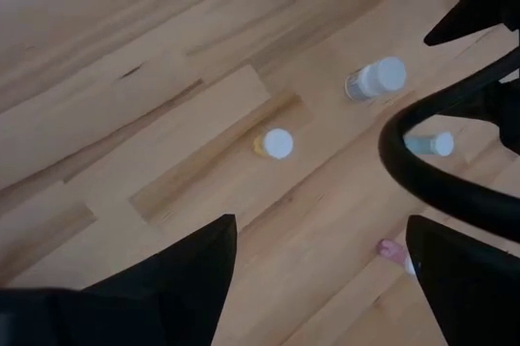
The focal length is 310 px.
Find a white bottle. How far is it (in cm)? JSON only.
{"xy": [378, 78], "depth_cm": 30.2}
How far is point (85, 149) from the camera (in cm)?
27.7
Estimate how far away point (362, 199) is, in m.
0.381
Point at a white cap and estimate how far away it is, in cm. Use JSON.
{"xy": [277, 138], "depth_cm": 27.4}
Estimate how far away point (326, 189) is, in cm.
36.3
